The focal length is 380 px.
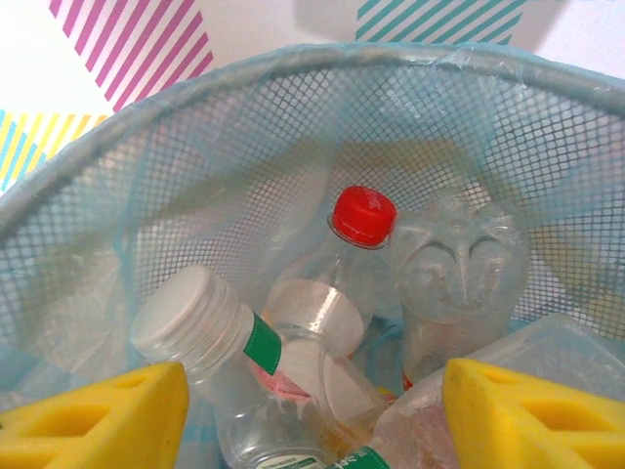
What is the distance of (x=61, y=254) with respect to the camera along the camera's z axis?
11.4 cm

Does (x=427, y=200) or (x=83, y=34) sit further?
(x=83, y=34)

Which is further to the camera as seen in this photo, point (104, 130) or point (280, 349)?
point (280, 349)

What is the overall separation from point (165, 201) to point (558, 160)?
0.15 m

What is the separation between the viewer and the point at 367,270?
200mm

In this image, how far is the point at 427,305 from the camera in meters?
0.17

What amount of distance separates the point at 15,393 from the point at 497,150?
191 millimetres

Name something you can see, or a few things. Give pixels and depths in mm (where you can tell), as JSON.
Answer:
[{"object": "green band", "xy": [263, 345]}, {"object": "red-capped bottle", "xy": [359, 220], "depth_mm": 185}]

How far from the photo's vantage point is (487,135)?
0.525 feet

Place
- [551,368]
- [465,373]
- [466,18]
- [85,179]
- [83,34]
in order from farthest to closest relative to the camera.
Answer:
[83,34], [466,18], [551,368], [85,179], [465,373]

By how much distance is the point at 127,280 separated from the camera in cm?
13.5

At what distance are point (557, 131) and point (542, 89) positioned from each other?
18mm

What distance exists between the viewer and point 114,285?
5.15 inches

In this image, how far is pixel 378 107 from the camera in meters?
0.16

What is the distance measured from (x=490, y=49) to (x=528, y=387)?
0.12m

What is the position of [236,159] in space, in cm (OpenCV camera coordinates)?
(-2.9, -3.1, 15.7)

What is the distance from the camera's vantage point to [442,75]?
143 millimetres

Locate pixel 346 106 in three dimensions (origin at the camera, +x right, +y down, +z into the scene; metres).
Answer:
(0.016, -0.052, 0.155)
